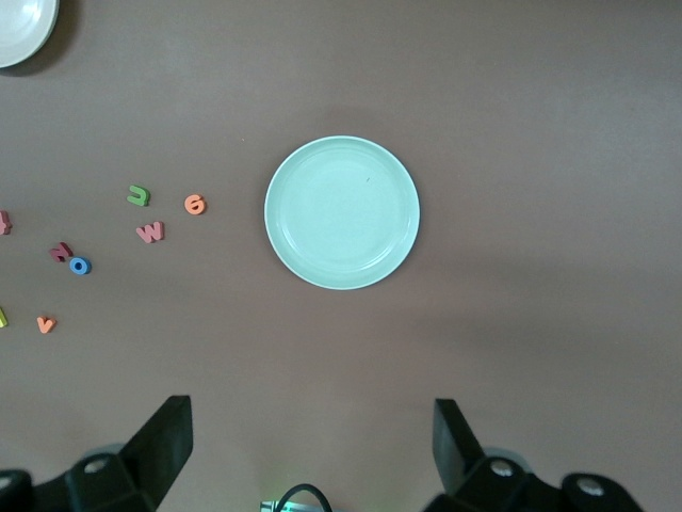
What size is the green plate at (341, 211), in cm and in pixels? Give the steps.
Physical size ≈ 19.9 cm
Opposite edges: (264, 212), (420, 212)
Size in pixels = 420 − 264 = 156 px
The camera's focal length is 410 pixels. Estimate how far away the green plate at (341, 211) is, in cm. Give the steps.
Distance = focal length × physical size ÷ size in pixels = 410 × 19.9 ÷ 156 = 52.3 cm
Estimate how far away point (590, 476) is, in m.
0.099
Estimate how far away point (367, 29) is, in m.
0.495
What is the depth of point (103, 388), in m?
0.638
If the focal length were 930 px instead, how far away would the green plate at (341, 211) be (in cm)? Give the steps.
Distance = focal length × physical size ÷ size in pixels = 930 × 19.9 ÷ 156 = 118.6 cm
